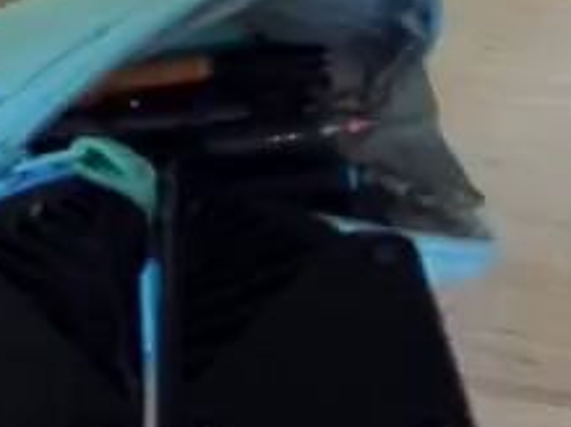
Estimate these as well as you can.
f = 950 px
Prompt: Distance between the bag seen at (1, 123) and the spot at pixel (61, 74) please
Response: 16 mm

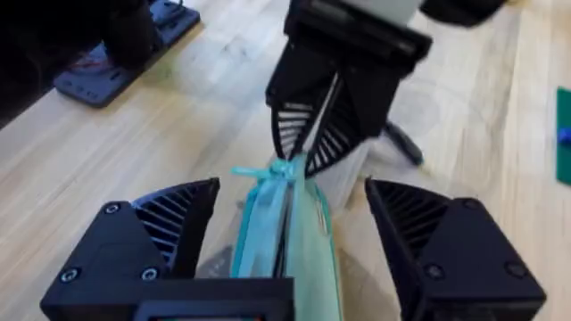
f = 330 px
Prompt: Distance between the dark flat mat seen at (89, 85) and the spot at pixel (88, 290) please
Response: 343 mm

